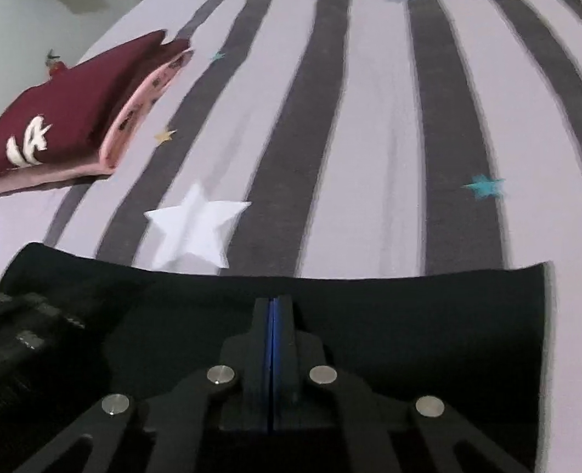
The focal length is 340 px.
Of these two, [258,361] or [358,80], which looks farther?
[358,80]

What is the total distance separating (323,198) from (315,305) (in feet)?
0.217

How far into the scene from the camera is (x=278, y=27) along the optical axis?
1.033 ft

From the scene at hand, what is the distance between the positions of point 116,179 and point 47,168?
0.329 feet

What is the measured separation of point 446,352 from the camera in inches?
4.65

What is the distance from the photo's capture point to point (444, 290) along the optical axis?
132 millimetres

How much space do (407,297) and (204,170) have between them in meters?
0.156

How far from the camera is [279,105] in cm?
23.8

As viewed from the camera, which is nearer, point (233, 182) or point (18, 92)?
point (233, 182)

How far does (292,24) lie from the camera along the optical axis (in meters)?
0.309

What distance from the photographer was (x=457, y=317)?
123 millimetres

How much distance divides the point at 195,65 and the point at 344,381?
0.345 metres

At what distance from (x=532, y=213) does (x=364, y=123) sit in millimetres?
117

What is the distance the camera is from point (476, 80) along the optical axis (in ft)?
0.652

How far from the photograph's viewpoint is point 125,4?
1851 mm

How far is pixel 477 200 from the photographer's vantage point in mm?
157

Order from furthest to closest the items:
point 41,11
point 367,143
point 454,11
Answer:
1. point 41,11
2. point 454,11
3. point 367,143

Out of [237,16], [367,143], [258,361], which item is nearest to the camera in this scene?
[258,361]

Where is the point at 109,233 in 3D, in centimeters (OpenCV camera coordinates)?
(-13.1, -0.1, 22.1)

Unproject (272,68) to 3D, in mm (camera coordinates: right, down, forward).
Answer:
(-15, -146, 269)

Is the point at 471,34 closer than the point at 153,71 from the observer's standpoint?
Yes

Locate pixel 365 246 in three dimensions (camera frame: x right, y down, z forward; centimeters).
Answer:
(3.6, 0.5, 16.3)

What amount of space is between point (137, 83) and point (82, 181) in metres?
0.110
